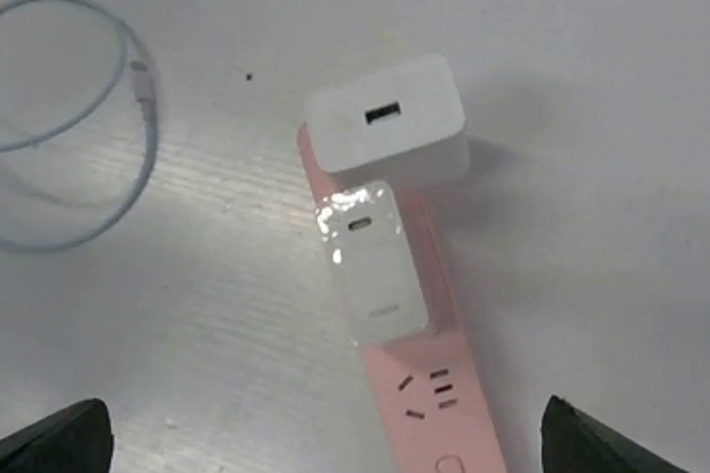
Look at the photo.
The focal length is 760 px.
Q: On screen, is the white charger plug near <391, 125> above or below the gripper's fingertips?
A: above
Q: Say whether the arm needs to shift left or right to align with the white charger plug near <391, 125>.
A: right
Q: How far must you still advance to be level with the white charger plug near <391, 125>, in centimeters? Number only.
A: 14.1
